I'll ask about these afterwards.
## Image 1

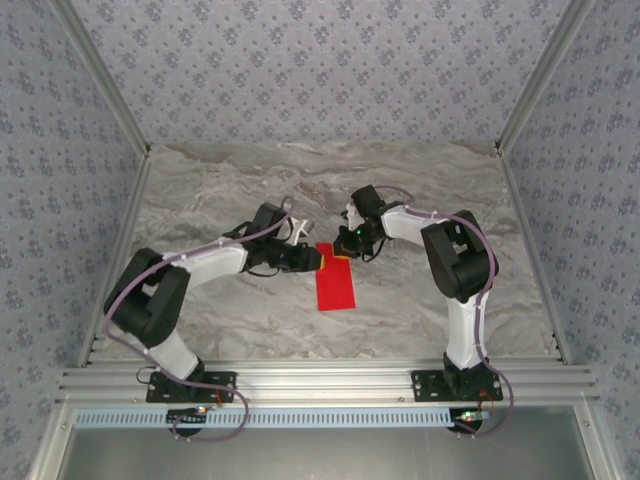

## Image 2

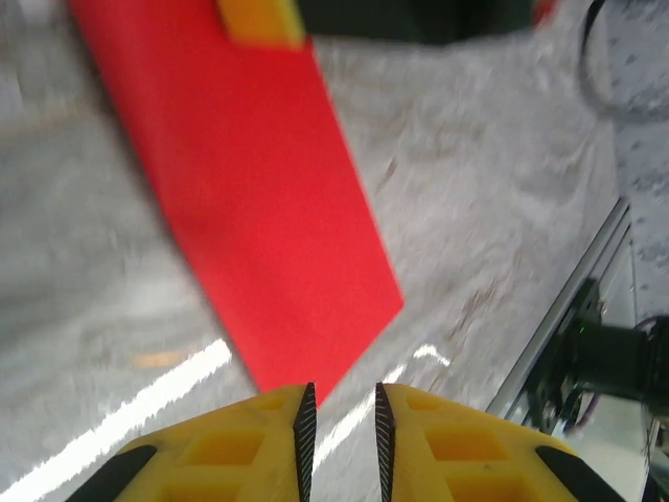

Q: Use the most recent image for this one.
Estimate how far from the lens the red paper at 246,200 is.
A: The depth of the red paper at 246,200 is 15.3 centimeters.
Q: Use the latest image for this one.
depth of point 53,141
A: The distance from the camera to point 53,141 is 11.2 centimeters.
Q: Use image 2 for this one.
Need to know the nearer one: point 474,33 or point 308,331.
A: Checking point 474,33 against point 308,331, the one with less depth is point 474,33.
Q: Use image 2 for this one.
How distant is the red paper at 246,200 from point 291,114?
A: distance from point 291,114 to the red paper at 246,200 is roughly 4.2 centimeters
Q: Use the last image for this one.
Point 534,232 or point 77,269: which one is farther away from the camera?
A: When point 534,232 and point 77,269 are compared by camera distance, the farther is point 534,232.
